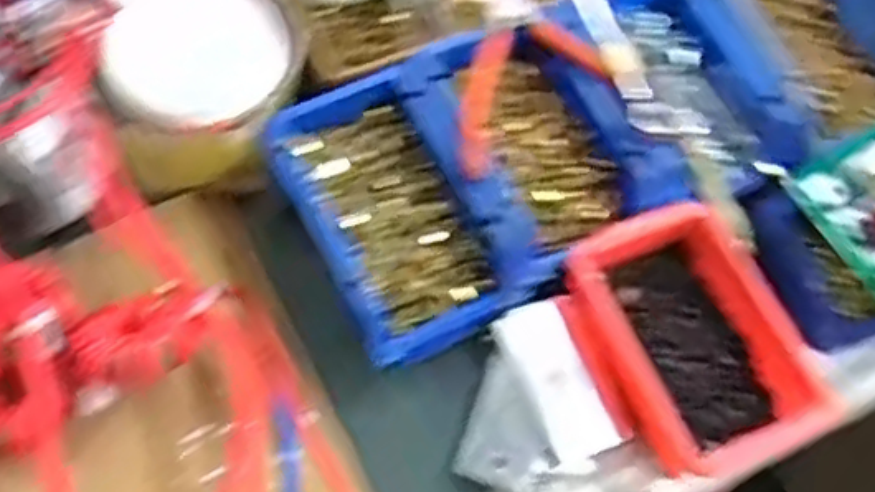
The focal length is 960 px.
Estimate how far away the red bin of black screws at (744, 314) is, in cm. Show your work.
Opposite edges: (623, 220), (765, 462)
Actual span ~ 16.9 cm
Span in pixels = sqrt((765 - 623)**2 + (462 - 220)**2) = 281 px
Distance = focal length * actual span / span in pixels = 960 * 16.9 / 281 = 57.7 cm
